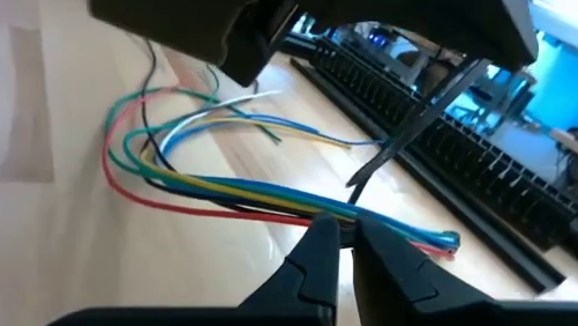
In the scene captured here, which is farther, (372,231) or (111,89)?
(111,89)

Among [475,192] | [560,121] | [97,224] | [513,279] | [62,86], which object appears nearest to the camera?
[97,224]

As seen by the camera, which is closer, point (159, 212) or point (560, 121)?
point (159, 212)

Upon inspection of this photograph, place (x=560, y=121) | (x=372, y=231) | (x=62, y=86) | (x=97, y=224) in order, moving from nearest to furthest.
1. (x=372, y=231)
2. (x=97, y=224)
3. (x=62, y=86)
4. (x=560, y=121)

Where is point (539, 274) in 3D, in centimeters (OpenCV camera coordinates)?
(19.3, 8.6, 27.3)

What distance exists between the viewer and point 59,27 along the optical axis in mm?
287

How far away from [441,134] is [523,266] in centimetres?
16.9

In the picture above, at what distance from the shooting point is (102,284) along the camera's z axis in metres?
0.133

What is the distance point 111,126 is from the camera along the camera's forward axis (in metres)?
0.212

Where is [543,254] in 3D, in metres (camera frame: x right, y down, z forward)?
(0.235, 0.085, 0.326)

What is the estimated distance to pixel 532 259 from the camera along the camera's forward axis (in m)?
0.294

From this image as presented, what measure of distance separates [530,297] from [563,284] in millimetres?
68

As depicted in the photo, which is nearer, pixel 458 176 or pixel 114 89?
pixel 114 89

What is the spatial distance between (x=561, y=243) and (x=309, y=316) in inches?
16.85

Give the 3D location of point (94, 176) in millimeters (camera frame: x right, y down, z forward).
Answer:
(-88, 6, 175)

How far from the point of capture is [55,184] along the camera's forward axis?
0.162 m

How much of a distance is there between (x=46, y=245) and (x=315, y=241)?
4.22 inches

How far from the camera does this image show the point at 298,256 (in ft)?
0.246

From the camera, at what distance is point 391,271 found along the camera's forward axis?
67 mm

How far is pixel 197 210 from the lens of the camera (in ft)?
0.608

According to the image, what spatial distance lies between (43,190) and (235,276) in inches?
3.35

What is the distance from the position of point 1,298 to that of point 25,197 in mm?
47

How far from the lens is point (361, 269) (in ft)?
0.272
